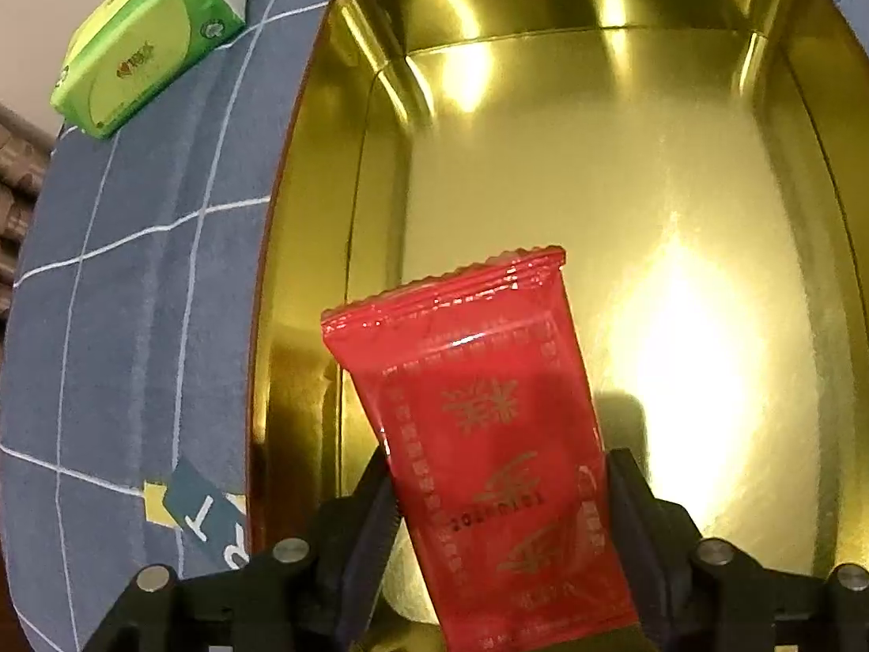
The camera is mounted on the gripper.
### For a two-finger grasp, how wide is the red snack packet located at (469, 372), in inches?
Roughly 2 inches.

### Which is the far one, the red snack packet located at (469, 372) or the green tissue pack located at (183, 4)?
The green tissue pack is the more distant one.

